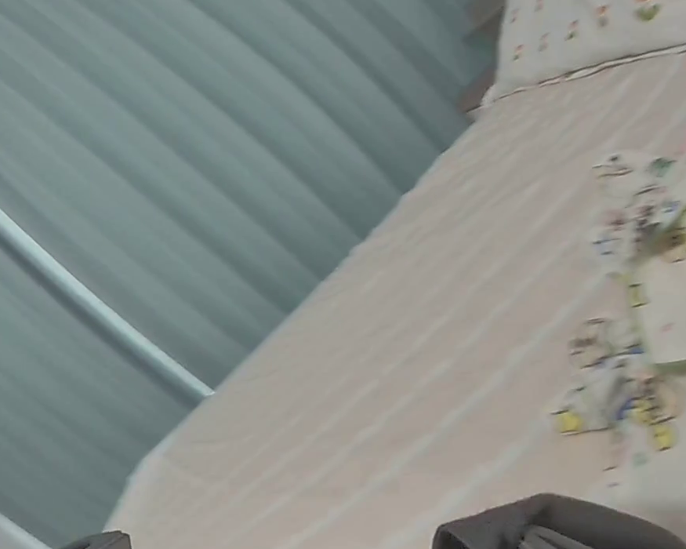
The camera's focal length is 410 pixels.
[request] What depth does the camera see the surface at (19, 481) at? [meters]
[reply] 1.546 m
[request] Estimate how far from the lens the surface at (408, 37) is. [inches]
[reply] 52.2 in
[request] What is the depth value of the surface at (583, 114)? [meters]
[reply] 0.596 m
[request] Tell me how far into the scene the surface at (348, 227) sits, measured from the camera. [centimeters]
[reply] 145.1 cm
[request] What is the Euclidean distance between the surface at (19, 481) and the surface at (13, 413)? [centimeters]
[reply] 45.7 cm
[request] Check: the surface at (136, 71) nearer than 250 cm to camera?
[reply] yes
